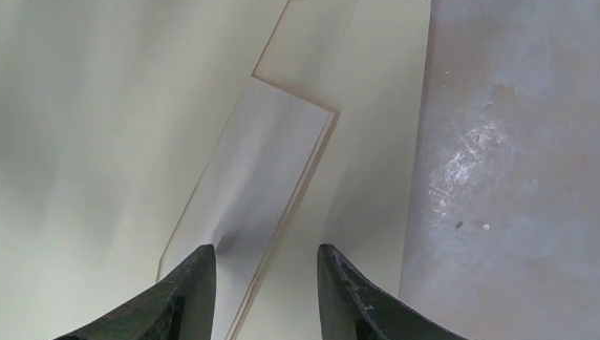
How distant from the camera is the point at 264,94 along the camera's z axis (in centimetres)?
13.7

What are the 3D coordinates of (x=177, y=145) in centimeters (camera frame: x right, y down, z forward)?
(-4.0, -0.8, 14.7)

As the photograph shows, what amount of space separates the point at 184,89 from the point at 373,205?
0.227 ft

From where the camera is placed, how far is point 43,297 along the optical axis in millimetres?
177

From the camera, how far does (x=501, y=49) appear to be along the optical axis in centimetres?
12.4

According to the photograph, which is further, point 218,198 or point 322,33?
point 218,198

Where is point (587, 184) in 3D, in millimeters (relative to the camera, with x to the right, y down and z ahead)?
(81, 4, 130)

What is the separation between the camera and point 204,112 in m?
0.142

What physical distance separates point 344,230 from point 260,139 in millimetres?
40

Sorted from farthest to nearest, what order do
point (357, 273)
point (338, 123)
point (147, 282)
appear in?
point (147, 282), point (338, 123), point (357, 273)

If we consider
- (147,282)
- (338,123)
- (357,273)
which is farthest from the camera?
(147,282)

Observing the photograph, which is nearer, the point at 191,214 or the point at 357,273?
the point at 357,273

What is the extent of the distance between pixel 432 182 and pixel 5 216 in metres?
0.157

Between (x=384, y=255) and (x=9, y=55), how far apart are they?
0.460 ft

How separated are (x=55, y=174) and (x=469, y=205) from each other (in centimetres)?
14.0

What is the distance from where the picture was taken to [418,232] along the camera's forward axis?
0.143 meters

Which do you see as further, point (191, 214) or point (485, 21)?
point (191, 214)

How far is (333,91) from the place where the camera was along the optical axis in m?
0.134

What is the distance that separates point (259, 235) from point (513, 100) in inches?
3.40

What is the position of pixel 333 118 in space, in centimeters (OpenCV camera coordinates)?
(1.0, -1.5, 13.6)

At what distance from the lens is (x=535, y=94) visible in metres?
0.126

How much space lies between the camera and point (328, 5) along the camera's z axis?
0.417 ft

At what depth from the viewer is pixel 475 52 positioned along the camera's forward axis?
0.125 metres
